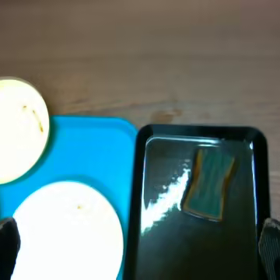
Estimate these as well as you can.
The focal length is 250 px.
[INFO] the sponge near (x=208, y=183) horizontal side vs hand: right
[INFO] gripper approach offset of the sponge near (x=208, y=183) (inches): 9.4
